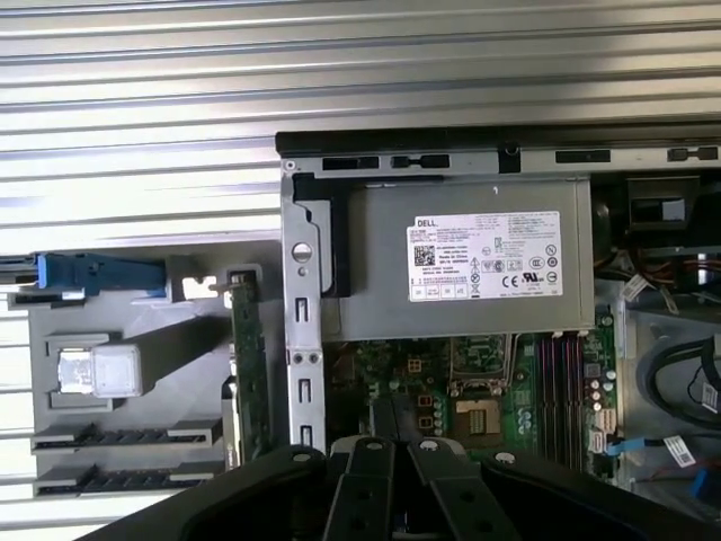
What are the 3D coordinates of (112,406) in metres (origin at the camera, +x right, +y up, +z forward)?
(-0.204, -0.107, 0.362)

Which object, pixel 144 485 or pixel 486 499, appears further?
pixel 144 485

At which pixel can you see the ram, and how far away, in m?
(249, 372), 0.318 m

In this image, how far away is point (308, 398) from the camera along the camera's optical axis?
0.681ft

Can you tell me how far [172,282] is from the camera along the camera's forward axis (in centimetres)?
33.8

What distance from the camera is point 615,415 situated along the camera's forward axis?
0.37 meters

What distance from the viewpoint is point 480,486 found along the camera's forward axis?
9.1 centimetres

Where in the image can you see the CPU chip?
(100, 370)

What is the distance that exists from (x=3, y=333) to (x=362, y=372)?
1.016 feet

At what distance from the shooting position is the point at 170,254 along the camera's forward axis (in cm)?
37.2

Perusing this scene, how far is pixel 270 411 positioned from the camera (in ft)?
1.22

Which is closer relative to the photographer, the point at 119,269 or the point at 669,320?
the point at 119,269

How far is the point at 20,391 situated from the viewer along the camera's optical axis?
37.9 cm

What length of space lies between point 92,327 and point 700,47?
566 mm

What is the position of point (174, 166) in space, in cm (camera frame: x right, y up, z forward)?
(-16.0, 9.3, 37.8)

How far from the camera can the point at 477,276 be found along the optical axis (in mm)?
223

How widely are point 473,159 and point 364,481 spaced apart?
0.16 metres

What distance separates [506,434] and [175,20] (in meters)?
0.45

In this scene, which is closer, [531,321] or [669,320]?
[531,321]
